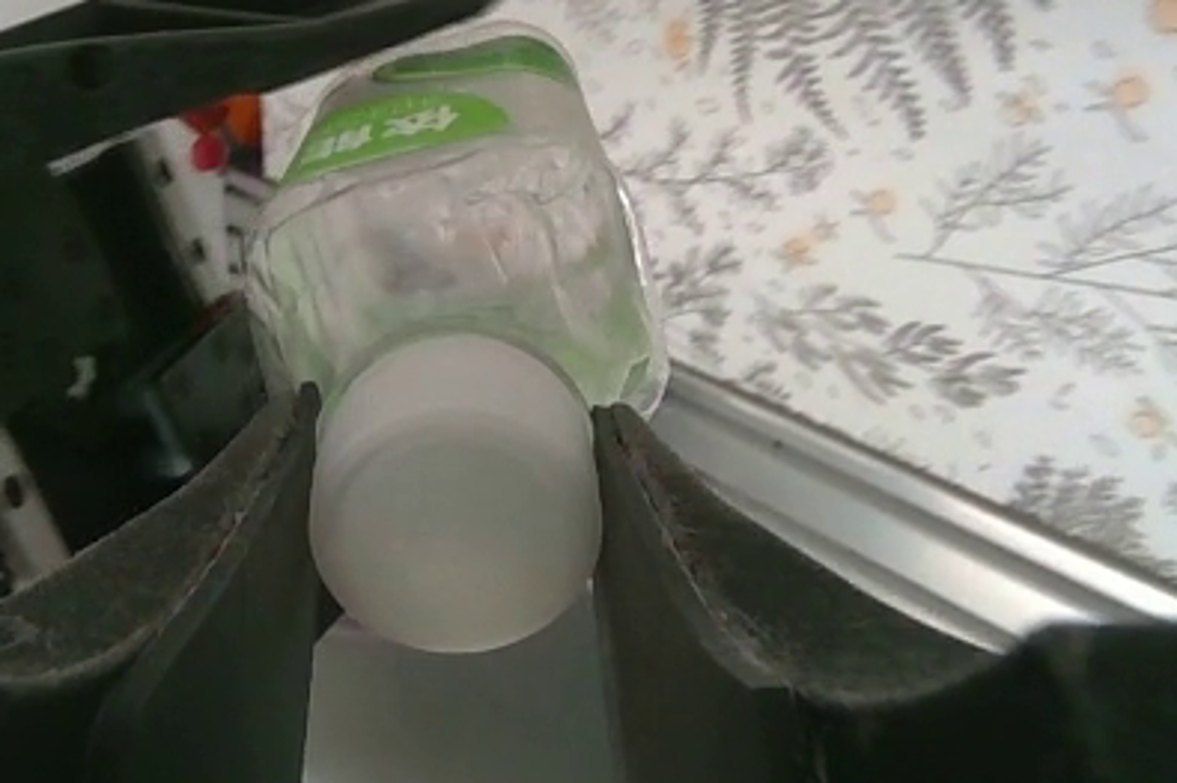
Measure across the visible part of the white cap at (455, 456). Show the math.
Actual span ≈ 3.5 cm
Edges: (455, 334), (455, 653)
Span in the image = 653 − 334 = 319 px
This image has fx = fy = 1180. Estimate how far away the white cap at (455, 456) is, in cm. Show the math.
Depth = focal length × actual span ÷ span in the image = 1180 × 3.5 ÷ 319 = 12.9 cm
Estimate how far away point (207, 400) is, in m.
0.25
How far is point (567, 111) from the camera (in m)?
0.19
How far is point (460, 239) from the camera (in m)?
0.16
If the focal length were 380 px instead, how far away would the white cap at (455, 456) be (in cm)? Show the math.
Depth = focal length × actual span ÷ span in the image = 380 × 3.5 ÷ 319 = 4.2 cm
